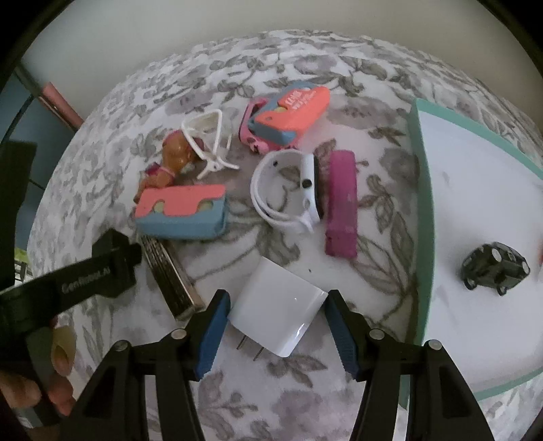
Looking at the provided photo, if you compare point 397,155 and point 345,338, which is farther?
point 397,155

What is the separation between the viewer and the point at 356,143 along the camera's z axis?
0.511ft

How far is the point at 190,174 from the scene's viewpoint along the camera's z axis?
17.6 cm

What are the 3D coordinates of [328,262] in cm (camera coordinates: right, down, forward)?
(3.4, 1.5, 13.3)

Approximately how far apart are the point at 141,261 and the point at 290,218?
0.139 meters

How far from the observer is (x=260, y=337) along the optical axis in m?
0.100

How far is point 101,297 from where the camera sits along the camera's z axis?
160 mm

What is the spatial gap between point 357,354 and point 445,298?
0.319 ft

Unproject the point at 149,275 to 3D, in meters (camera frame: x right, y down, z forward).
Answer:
(-0.108, 0.032, 0.155)

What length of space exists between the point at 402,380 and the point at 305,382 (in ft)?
0.216

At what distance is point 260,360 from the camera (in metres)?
0.121

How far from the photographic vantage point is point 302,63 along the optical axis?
20.5 centimetres

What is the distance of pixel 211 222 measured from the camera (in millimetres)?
134

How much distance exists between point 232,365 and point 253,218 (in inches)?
4.23

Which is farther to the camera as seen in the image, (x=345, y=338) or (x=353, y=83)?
(x=353, y=83)

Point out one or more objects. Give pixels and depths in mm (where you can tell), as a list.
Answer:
- patterned bar (169, 271): 135 mm
- magenta comb (340, 204): 134 mm
- white charger (274, 319): 100 mm
- white clip (206, 142)
- black toy car (496, 267)
- teal-rimmed tray (421, 204): 122 mm

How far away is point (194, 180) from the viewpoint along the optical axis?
174mm

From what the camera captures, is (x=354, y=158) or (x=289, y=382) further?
(x=354, y=158)
